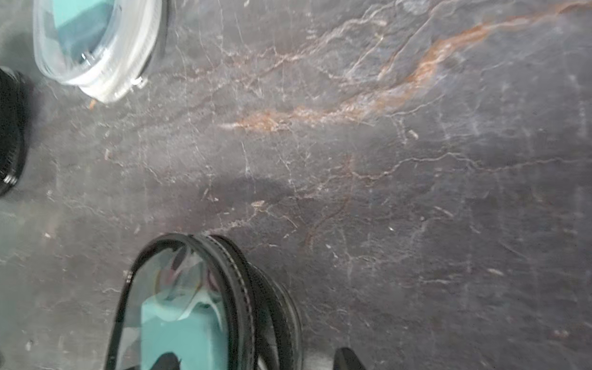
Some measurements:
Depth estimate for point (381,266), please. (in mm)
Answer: 137mm
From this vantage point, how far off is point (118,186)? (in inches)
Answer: 7.3in
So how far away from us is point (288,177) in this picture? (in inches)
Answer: 6.1in
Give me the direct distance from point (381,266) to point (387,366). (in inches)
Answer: 1.4in
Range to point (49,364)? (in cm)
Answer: 17.9cm
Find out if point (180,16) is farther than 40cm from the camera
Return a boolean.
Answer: False
